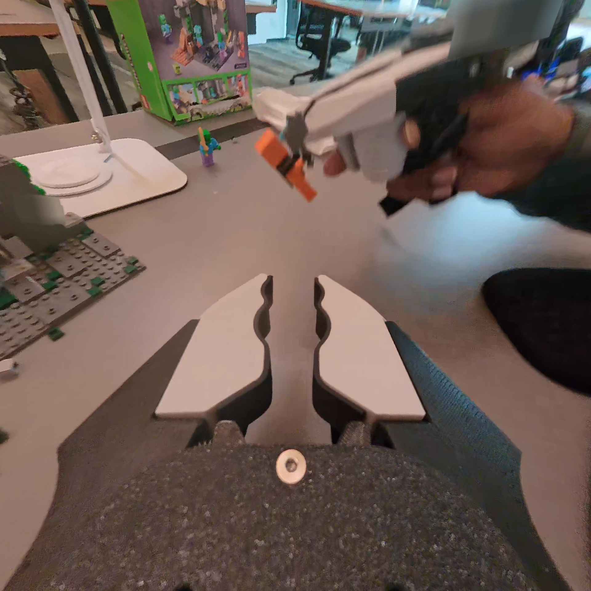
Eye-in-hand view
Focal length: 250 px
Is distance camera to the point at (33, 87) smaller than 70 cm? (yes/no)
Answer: no
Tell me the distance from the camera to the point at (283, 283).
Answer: 23.7 cm
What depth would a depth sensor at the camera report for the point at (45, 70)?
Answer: 119.6 cm
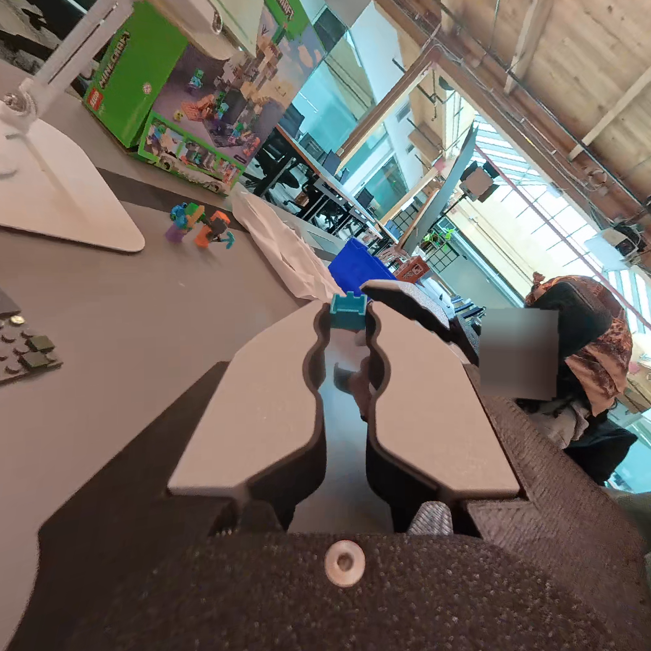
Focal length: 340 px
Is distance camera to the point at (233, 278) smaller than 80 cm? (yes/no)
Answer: yes
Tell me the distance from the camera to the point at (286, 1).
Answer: 41.7 cm
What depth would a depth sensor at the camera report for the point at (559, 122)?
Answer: 395.3 cm
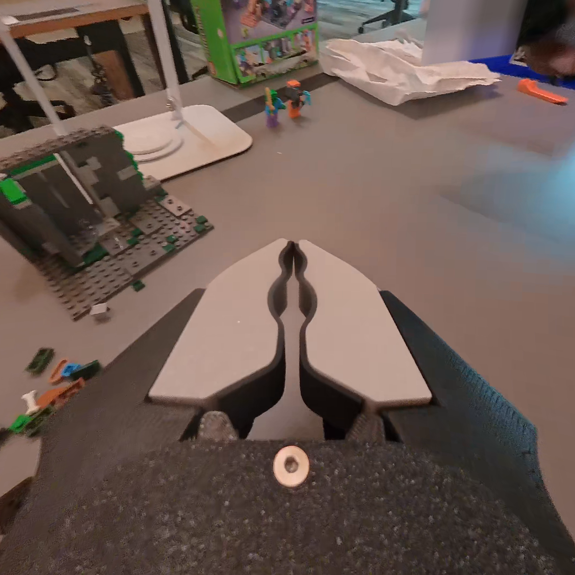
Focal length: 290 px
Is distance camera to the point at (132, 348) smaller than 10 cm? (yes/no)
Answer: yes
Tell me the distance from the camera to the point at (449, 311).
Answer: 20.7 cm
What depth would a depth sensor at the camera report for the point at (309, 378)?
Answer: 7.3 cm
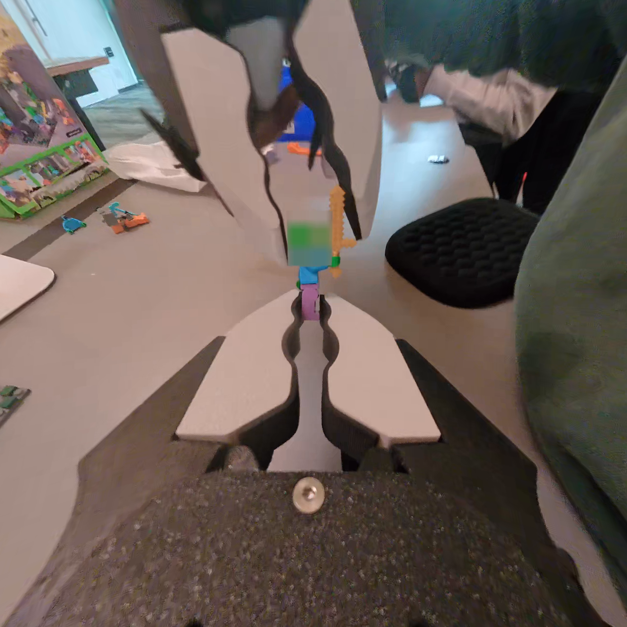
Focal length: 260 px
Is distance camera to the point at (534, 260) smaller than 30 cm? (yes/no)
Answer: yes
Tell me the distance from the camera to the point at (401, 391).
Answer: 7.5 cm
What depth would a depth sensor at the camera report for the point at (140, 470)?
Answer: 5.6 cm
